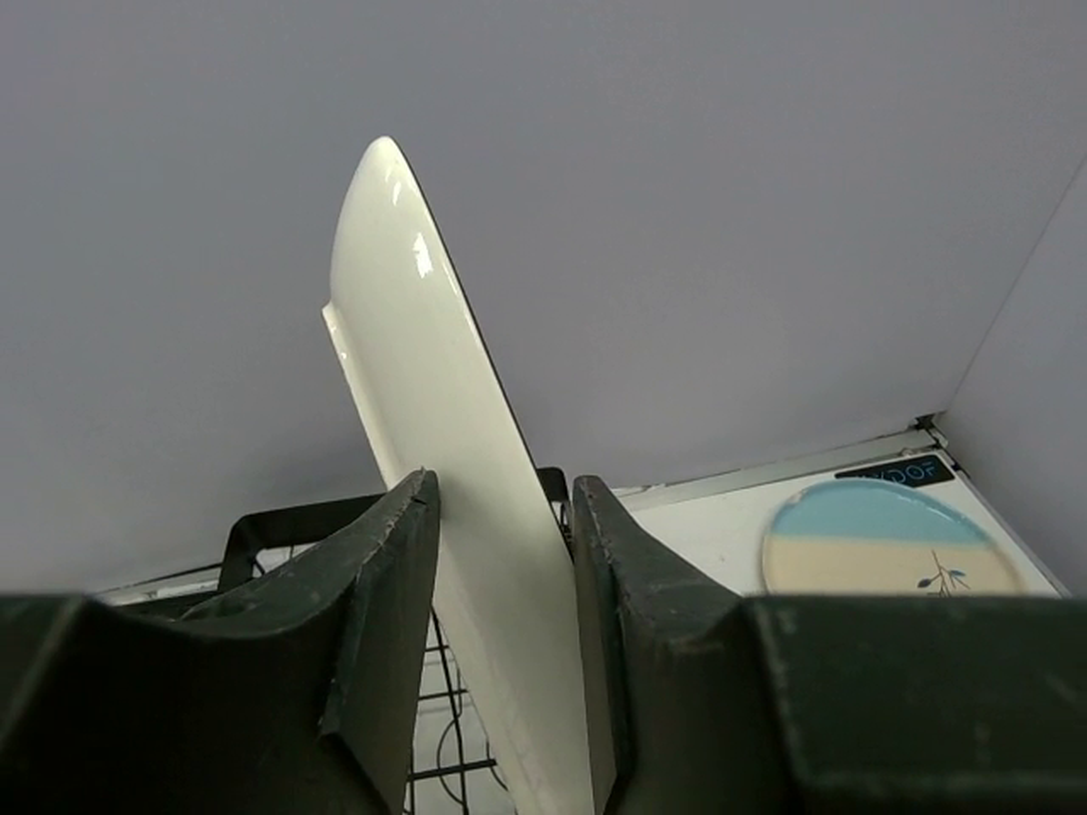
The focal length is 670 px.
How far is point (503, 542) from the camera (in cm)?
14.6
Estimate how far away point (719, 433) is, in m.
0.65
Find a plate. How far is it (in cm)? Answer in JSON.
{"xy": [858, 535], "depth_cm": 59.1}
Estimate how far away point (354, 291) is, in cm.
15.2
